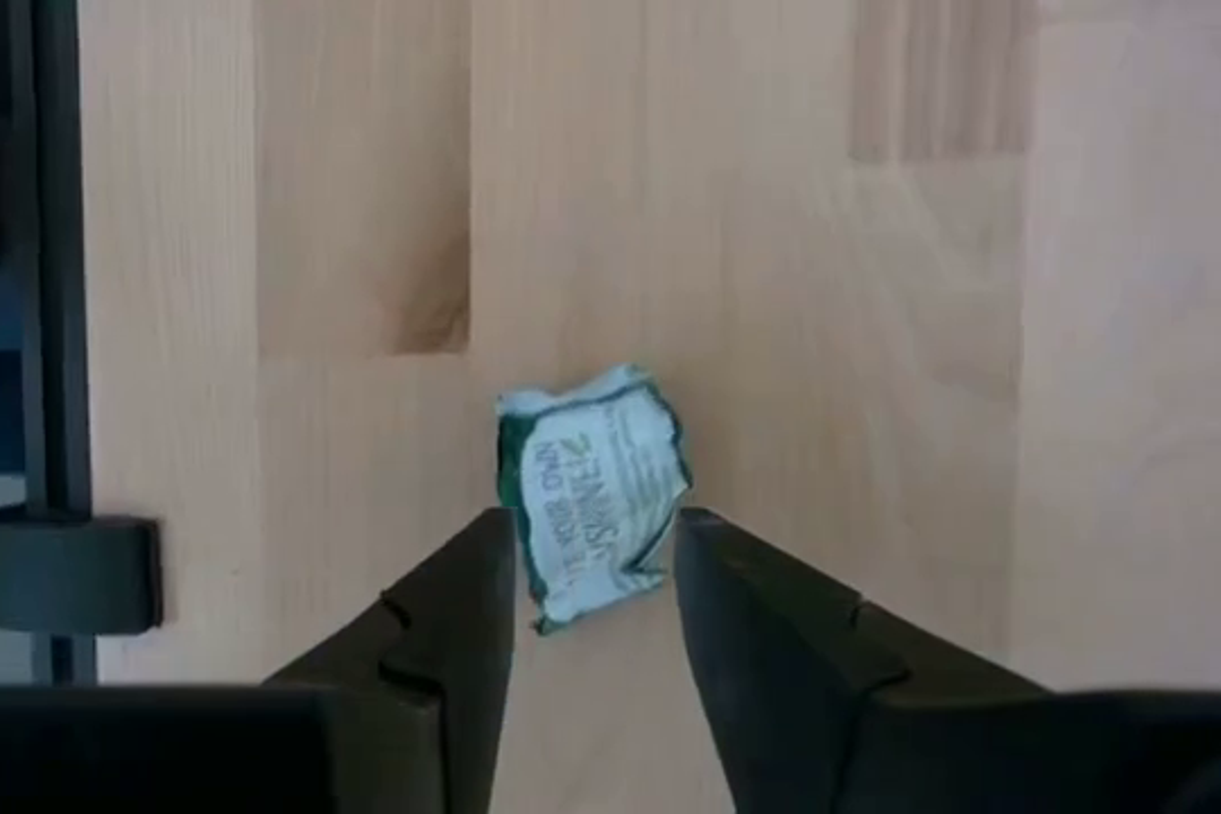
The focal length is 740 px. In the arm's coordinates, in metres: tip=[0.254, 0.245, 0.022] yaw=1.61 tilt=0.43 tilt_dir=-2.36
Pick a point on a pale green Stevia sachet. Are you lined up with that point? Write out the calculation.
Pale green Stevia sachet: pixel (595, 478)
Spot straight below the gripper: (618, 509)
Error right in the image: about -0.004 m
Error up in the image: about 0.005 m
Image right, in the arm's axes = (cos(yaw), sin(yaw)) = (cos(1.61), sin(1.61)) = (-0.039, 0.999)
Image up, in the arm's axes = (-sin(yaw), cos(yaw)) = (-0.999, -0.039)
Move = error right * image right + error up * image up = -0.004 * (-0.039, 0.999) + 0.005 * (-0.999, -0.039) = (-0.005, -0.004) m
New position = tip + move = (0.254, 0.245) + (-0.005, -0.004) = (0.249, 0.241) m
Length of the move = sqrt((-0.005)^2 + (-0.004)^2) = 0.006 m
Lined up (within 0.02 m)? 0.006 < 0.02, so yes
